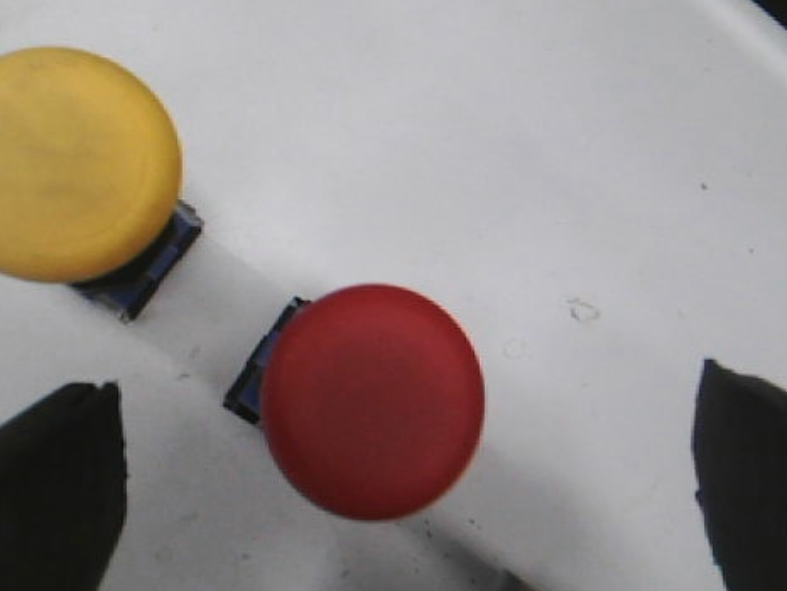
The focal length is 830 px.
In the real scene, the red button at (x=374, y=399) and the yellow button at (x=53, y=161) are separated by 0.06 metres, point to point.
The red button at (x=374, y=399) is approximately 0.04 metres in width.
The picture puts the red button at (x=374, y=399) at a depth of 0.14 metres.
